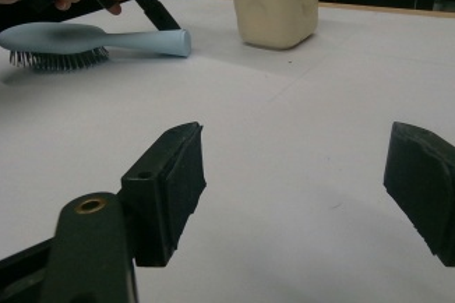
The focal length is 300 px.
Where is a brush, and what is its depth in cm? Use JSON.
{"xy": [49, 46], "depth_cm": 33.5}
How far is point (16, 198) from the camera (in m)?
0.19
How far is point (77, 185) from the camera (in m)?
0.20
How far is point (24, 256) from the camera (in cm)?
6.0
